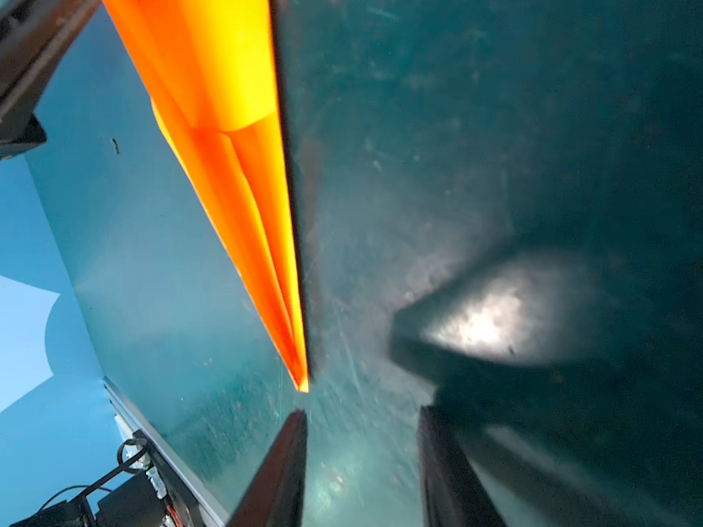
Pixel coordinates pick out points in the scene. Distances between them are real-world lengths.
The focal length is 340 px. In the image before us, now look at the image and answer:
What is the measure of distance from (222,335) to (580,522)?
16.2 cm

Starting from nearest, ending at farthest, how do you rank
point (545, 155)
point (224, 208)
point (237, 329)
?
point (545, 155) < point (224, 208) < point (237, 329)

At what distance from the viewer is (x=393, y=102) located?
0.075 meters

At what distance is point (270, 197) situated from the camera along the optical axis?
11.0cm

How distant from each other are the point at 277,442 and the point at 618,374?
0.071 m

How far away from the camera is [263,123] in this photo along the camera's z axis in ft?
0.330

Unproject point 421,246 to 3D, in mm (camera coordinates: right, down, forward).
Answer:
(17, -4, 83)

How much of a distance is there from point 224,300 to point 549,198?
152 mm

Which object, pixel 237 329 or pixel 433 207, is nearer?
pixel 433 207

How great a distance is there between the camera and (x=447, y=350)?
3.46 inches

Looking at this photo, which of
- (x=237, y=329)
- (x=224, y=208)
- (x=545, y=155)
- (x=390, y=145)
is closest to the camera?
(x=545, y=155)

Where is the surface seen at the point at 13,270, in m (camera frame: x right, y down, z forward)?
(-0.541, 0.009, 0.555)

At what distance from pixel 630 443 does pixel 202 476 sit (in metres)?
0.351

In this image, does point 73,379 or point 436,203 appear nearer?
point 436,203

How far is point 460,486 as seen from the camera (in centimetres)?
7.0

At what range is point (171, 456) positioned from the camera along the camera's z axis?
1.326 ft

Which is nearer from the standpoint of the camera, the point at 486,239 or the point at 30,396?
the point at 486,239

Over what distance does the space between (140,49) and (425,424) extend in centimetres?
13.4

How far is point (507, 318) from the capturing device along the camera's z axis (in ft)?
0.243

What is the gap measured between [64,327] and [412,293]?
2.409 feet

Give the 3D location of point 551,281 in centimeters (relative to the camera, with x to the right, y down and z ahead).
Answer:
(3.8, 0.3, 6.5)

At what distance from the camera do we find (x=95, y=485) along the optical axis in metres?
0.419

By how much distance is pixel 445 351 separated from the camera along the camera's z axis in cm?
8.8
